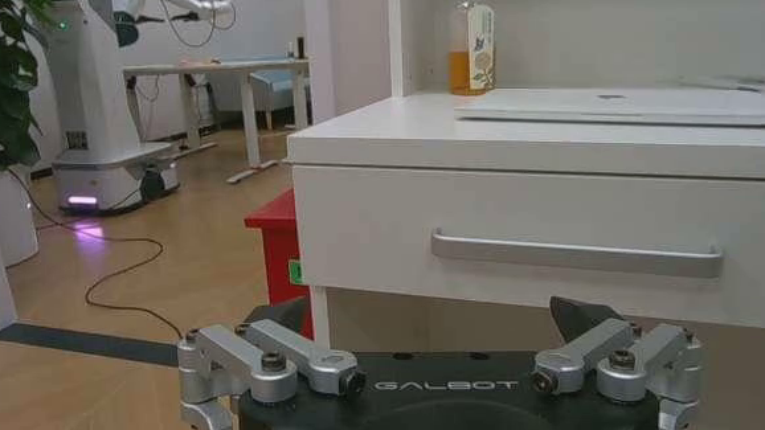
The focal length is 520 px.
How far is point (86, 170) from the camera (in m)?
2.456
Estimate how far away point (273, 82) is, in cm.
478.8
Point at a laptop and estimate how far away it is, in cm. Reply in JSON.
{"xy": [531, 107], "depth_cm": 48.9}
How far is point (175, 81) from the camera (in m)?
4.407
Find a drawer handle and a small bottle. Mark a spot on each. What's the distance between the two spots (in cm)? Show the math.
Drawer handle: pixel (531, 253), depth ≈ 39.0 cm
Small bottle: pixel (473, 17), depth ≈ 68.6 cm
Gap across the image ≈ 27.3 cm
Depth gap = 68.6 - 39.0 = 29.6 cm
Distance = √(gap across the image² + depth gap²) = √(27.3² + 29.6²) = 40.3 cm
